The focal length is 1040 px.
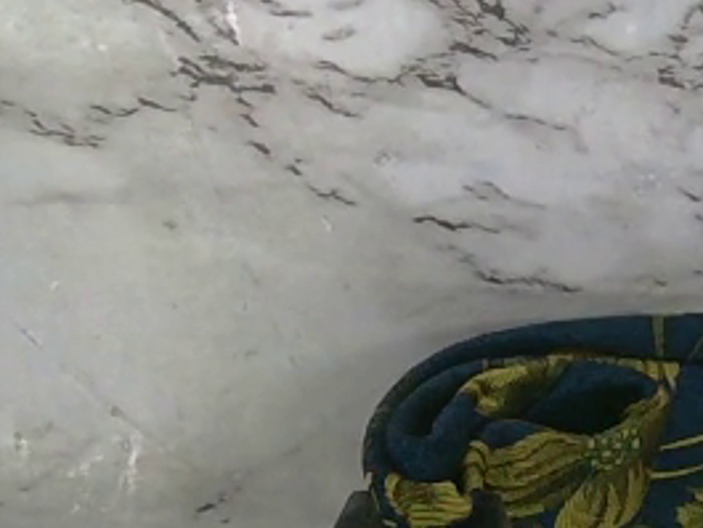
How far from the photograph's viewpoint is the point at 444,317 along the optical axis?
0.172 meters

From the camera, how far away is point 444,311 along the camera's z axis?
172 mm

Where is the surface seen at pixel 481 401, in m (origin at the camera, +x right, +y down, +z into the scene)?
(0.018, 0.019, 0.142)

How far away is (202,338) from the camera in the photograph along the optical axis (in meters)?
0.174

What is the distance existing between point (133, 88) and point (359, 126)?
0.116 feet

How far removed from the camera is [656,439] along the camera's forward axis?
15.5 cm

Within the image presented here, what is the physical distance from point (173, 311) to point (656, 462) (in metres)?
0.082

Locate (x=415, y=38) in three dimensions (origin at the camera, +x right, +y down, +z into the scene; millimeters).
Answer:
(11, -35, 170)

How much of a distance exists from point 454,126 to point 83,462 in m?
0.082

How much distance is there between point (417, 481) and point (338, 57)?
7.5 centimetres

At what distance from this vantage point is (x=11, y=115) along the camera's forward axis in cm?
17.2

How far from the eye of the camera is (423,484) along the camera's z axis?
123 millimetres

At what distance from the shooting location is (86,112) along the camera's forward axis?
6.75 inches

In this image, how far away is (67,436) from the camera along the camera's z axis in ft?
0.574

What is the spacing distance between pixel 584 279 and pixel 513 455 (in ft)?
0.142

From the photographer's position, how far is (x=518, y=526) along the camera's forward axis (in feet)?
0.473

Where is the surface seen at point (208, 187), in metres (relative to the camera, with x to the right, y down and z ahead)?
(-0.022, -0.012, 0.172)

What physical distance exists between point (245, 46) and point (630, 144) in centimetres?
6.3
